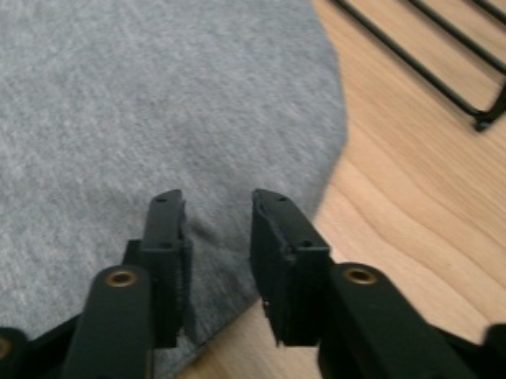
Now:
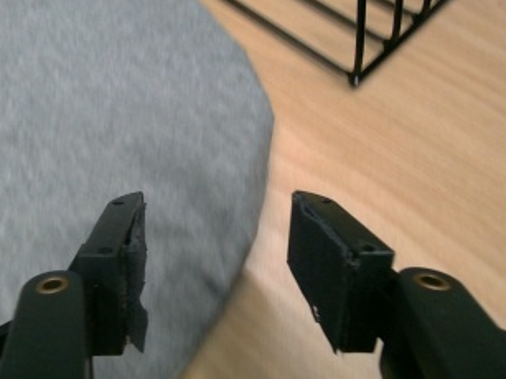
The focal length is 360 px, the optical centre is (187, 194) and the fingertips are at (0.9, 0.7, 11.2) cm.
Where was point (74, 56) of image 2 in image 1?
[151, 9]
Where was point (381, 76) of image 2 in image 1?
out of view
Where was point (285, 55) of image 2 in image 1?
[402, 78]
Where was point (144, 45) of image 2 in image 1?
[229, 17]
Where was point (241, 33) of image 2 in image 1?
[344, 39]
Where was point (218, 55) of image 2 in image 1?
[306, 51]
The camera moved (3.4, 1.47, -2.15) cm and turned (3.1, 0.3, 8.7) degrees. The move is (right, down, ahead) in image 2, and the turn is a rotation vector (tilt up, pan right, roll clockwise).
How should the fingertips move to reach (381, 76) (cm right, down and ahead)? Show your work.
Same point in image 1: out of view, so can't triangulate
Depth by eye ≈ 17.2 cm
Right of the camera = (x - centre x) * depth / focal length = (381 - 187) * 17.2 / 360 = 9.3 cm
Down from the camera = (y - centre y) * depth / focal length = (76 - 194) * 17.2 / 360 = -5.6 cm
Offset = (right, down, depth) - fingertips = (9.3, -5.6, 17.2) - (0.9, 0.7, 11.2) = (8.4, -6.3, 6.0) cm
Between the fingers? no
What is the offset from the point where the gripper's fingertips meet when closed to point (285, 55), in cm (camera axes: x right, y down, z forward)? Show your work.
Same point in image 1: (402, 78)
Lens distortion: small
Corrected for the turn = (402, 78) rotated by (-3.1, -0.3, -8.7) degrees = (378, 69)
Parallax in x = 378 - 285 = 93 px
Pixels from centre = 378 - 187 = 191 px
Depth = (focal length * move right - pixels from centre * move ahead) / parallax = (360 * 3.4 - 191 * (-2.15)) / 93 = (1224 - (-410.65)) / 93 = 1634.65 / 93 = 17.6 cm
Right of the camera = (x - centre x) * depth / focal length = (285 - 187) * 17.6 / 360 = 4.8 cm
Down from the camera = (y - centre y) * depth / focal length = (55 - 194) * 17.6 / 360 = -6.8 cm
Offset = (right, down, depth) - fingertips = (4.8, -6.8, 17.6) - (0.9, 0.7, 11.2) = (3.9, -7.5, 6.4) cm
Between the fingers? no
